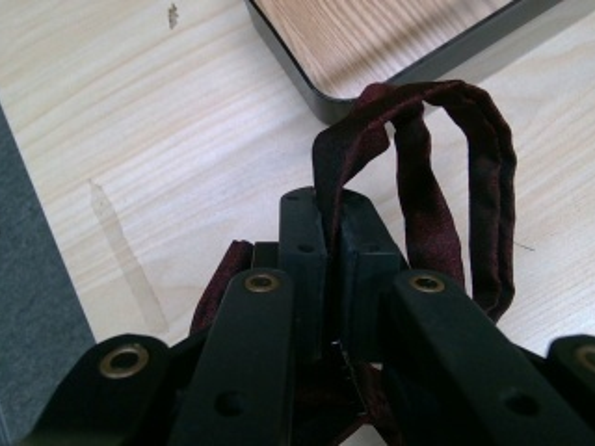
Question: table visible? Answer yes or no.
Answer: Yes

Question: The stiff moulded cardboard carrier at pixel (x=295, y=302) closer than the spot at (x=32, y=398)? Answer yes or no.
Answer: Can't see any stiff moulded cardboard carrier

